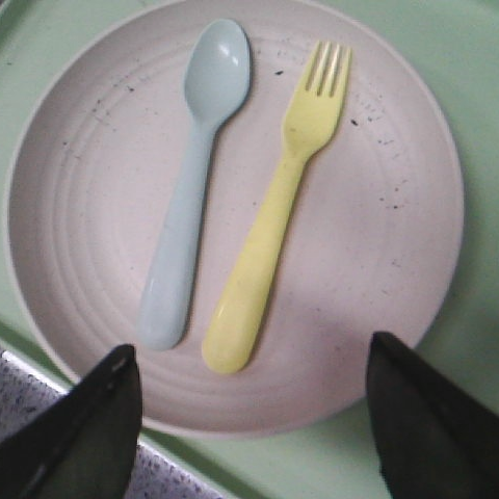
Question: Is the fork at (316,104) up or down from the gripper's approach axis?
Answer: Up.

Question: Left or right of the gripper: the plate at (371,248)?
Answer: Right.

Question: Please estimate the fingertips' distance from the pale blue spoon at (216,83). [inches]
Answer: 6.8 inches.

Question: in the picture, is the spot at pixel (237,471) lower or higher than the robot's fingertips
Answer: Lower.

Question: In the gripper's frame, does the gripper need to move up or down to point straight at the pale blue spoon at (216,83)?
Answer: Up.

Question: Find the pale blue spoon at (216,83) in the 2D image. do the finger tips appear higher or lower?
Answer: Lower.

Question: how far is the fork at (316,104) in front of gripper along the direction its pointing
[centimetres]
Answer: 15.7 centimetres.

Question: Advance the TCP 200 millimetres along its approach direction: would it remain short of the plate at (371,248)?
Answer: No.

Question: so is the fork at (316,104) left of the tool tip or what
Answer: No.

